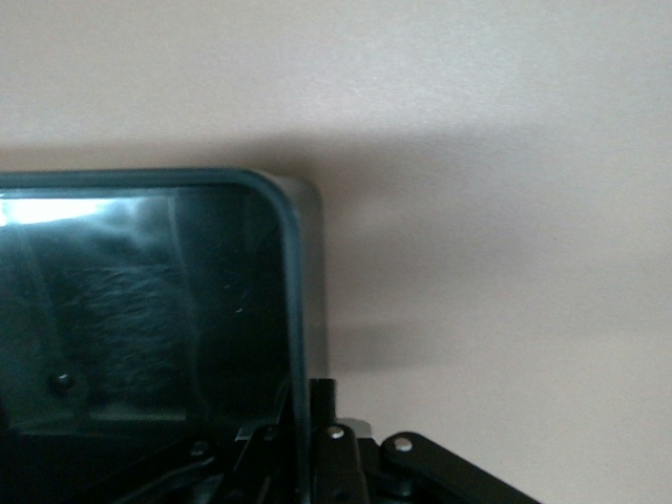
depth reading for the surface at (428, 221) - 18.8 cm.
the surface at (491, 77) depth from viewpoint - 16.9 cm.
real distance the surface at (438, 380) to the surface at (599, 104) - 14.6 cm.
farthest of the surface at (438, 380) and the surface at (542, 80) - The surface at (438, 380).
